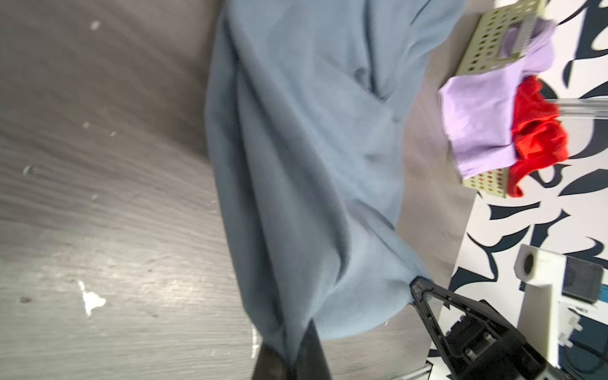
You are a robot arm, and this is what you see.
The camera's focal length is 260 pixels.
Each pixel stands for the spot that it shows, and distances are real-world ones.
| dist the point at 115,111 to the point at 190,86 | 4.0 cm. |
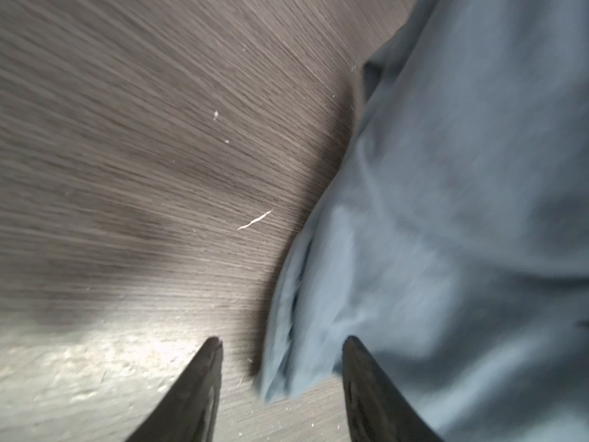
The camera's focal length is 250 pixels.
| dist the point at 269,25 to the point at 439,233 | 13.2 cm. |
